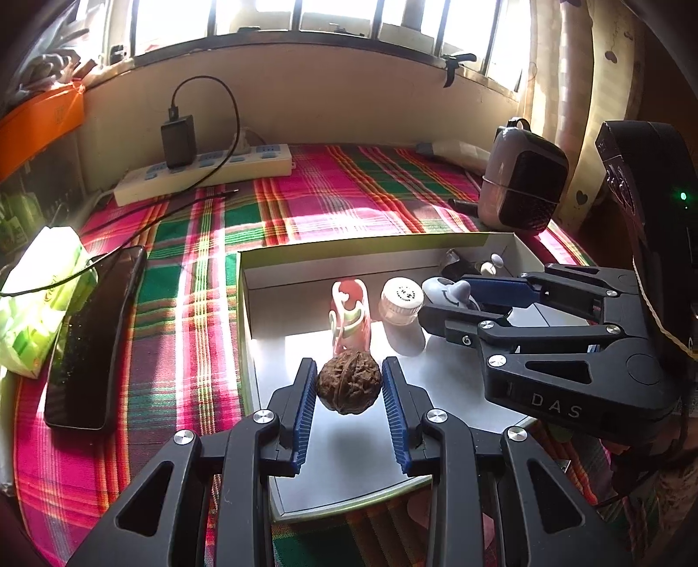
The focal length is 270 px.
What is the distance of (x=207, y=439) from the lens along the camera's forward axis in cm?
6.9

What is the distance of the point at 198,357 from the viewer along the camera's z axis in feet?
0.470

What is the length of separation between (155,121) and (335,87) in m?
0.311

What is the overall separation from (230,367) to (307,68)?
453 mm

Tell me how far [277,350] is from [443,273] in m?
0.136

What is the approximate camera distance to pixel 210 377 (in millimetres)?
135

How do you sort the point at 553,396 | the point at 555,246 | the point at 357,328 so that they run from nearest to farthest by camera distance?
the point at 553,396 < the point at 357,328 < the point at 555,246

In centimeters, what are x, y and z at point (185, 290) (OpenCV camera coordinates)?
(-12.2, -0.5, 17.4)

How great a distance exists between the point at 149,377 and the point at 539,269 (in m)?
0.310

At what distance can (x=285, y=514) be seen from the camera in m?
0.091

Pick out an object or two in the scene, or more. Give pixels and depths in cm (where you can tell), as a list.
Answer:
- white open box [502,244]: 22.8 cm
- black phone [94,336]
- green tissue pack [39,297]
- walnut [349,388]: 10.8 cm

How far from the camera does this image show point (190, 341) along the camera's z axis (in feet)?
0.488

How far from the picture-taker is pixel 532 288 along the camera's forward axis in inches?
5.34

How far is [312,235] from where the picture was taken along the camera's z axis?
0.231 m

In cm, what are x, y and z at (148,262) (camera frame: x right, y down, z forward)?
(-17.7, -3.0, 18.7)

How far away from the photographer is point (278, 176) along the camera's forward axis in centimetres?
31.4

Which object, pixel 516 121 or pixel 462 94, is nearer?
pixel 516 121

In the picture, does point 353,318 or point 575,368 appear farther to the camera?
point 353,318
